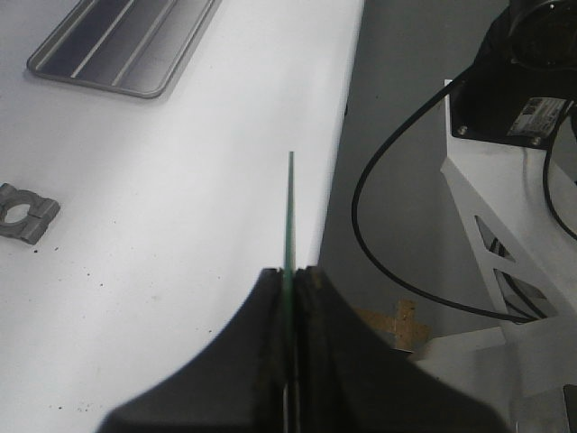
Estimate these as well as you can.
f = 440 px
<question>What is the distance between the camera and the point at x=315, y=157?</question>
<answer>416 millimeters.</answer>
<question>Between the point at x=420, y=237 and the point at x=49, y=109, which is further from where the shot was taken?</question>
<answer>The point at x=420, y=237.</answer>
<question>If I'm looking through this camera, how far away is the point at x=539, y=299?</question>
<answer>422 millimeters.</answer>
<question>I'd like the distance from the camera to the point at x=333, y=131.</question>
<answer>436 millimeters.</answer>
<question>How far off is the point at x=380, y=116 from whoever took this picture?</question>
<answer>1409 millimeters.</answer>
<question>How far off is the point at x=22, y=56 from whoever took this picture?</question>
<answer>477 millimeters.</answer>
